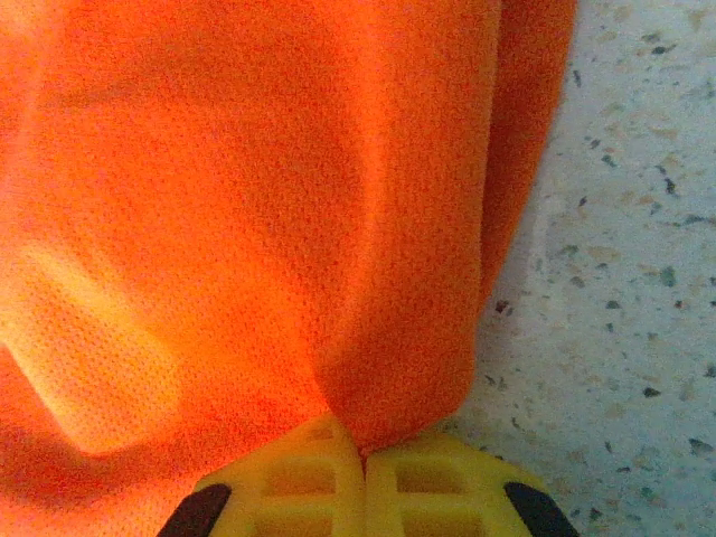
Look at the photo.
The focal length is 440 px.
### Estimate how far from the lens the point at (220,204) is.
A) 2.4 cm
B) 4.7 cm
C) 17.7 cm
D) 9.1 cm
D)

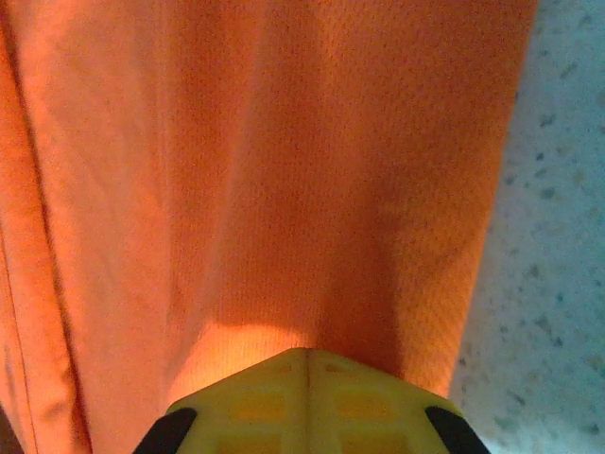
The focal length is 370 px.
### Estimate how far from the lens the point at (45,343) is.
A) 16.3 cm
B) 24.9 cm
A)

